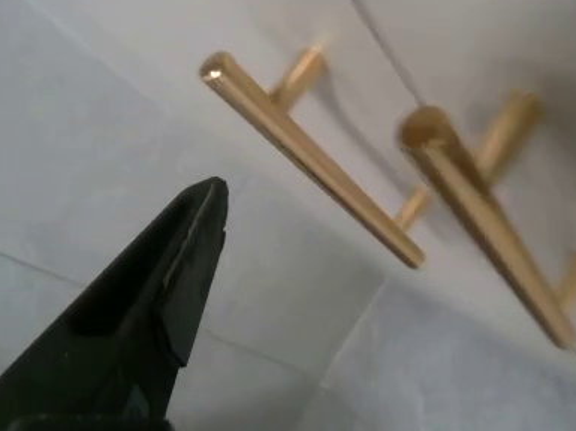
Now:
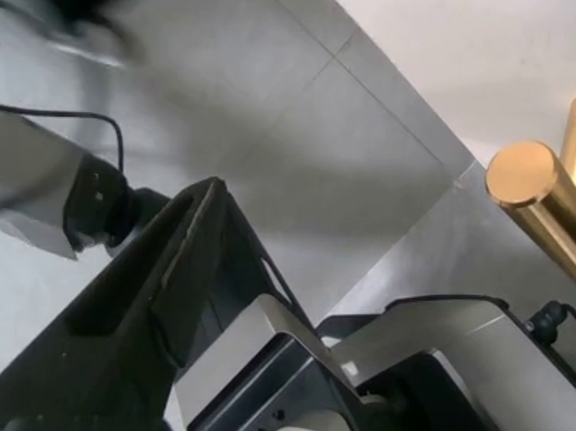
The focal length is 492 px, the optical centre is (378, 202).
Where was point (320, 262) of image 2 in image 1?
out of view
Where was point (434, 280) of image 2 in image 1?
out of view
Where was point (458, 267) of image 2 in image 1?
out of view
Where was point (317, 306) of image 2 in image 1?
out of view
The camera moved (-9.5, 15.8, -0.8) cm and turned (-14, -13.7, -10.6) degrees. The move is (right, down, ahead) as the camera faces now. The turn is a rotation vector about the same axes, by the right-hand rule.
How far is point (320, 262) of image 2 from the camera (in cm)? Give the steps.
Same point in image 1: out of view, so can't triangulate
Depth by eye ≈ 93.3 cm
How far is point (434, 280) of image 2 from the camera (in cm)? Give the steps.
Same point in image 1: out of view, so can't triangulate
Depth by eye ≈ 90.9 cm
